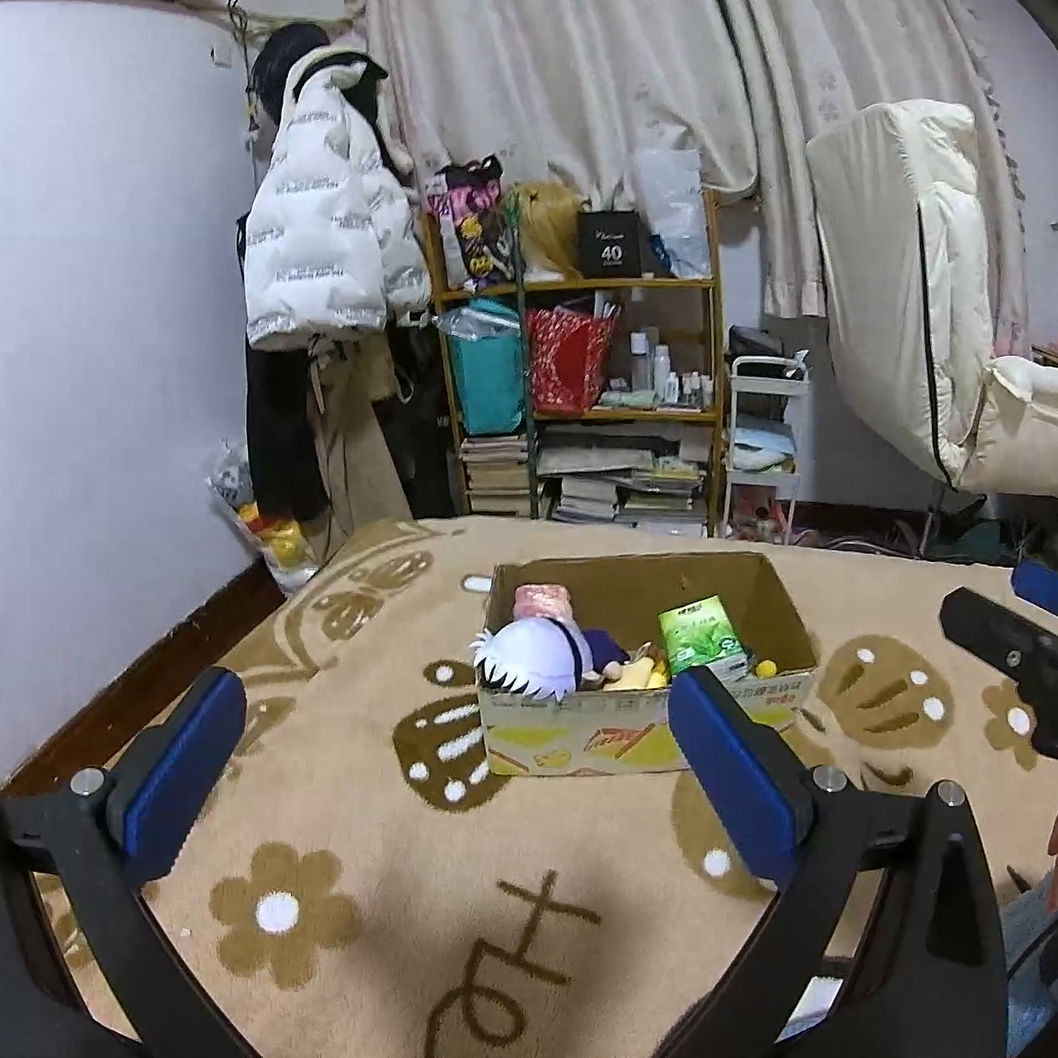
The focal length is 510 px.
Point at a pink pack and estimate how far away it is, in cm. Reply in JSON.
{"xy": [541, 601], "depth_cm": 40.8}
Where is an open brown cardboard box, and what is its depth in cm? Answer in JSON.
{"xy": [783, 626], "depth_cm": 33.7}
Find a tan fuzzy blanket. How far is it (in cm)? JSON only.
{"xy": [383, 919], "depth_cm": 25.9}
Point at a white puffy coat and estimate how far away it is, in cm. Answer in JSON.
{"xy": [321, 243], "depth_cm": 86.7}
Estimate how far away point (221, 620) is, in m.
1.309
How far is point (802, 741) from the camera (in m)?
0.325
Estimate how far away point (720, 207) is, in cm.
102.5
